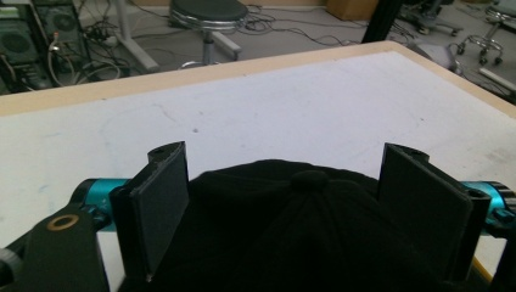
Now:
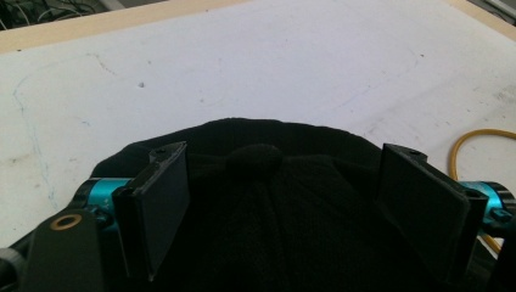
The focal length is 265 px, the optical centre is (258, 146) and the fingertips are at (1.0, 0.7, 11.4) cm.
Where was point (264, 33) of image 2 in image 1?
[291, 95]
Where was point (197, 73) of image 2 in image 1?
[239, 124]
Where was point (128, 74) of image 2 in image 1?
[185, 122]
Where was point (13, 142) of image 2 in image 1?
[101, 168]
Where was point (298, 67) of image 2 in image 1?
[319, 123]
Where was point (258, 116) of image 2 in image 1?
[293, 159]
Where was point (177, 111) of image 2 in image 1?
[223, 152]
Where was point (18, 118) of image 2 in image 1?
[104, 150]
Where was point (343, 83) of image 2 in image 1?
[357, 138]
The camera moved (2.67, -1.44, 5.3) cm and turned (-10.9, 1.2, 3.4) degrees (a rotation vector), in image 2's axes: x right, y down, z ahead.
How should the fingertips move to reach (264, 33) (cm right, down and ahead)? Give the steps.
Same point in image 1: (291, 95)
Lens distortion: small
Corrected for the turn = (291, 95) rotated by (10.9, -1.2, -3.4) degrees = (282, 38)
Disparity in x = 282 - 264 = 18 px
Pixels from centre = 282 - 258 = 24 px
Depth = (focal length · move right - pixels from centre · move ahead) / disparity = (265 · 2.67 - 24 · 5.3) / 18 = (707.55 - 127.2) / 18 = 580.35 / 18 = 32.2 cm
Right of the camera = (x - centre x) · depth / focal length = (264 - 258) · 32.2 / 265 = 0.7 cm
Down from the camera = (y - centre y) · depth / focal length = (33 - 146) · 32.2 / 265 = -13.7 cm
From the fingertips = (right, down, depth) - fingertips = (0.7, -13.7, 32.2) - (1.0, 0.7, 11.4) = (-0.3, -14.4, 20.8) cm
Between the fingers? no
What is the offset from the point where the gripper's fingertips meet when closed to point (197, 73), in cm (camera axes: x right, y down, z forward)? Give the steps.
Same point in image 1: (239, 124)
Lens distortion: small
Corrected for the turn = (239, 124) rotated by (10.9, -1.2, -3.4) degrees = (230, 73)
Disparity in x = 230 - 197 = 33 px
Pixels from centre = 230 - 258 = -28 px
Depth = (focal length · move right - pixels from centre · move ahead) / disparity = (265 · 2.67 - (-28) · 5.3) / 33 = (707.55 - (-148.4)) / 33 = 855.95 / 33 = 25.9 cm
Right of the camera = (x - centre x) · depth / focal length = (197 - 258) · 25.9 / 265 = -6.0 cm
Down from the camera = (y - centre y) · depth / focal length = (73 - 146) · 25.9 / 265 = -7.1 cm
From the fingertips = (right, down, depth) - fingertips = (-6.0, -7.1, 25.9) - (1.0, 0.7, 11.4) = (-7.0, -7.8, 14.5) cm
Between the fingers? no
